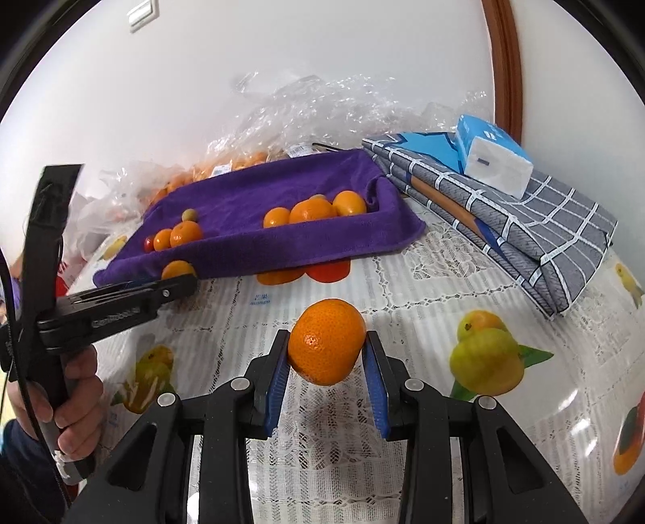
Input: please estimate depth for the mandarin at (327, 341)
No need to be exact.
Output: 10 cm
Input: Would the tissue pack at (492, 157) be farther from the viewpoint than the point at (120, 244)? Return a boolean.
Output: False
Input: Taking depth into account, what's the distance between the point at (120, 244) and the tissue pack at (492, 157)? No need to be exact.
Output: 60 cm
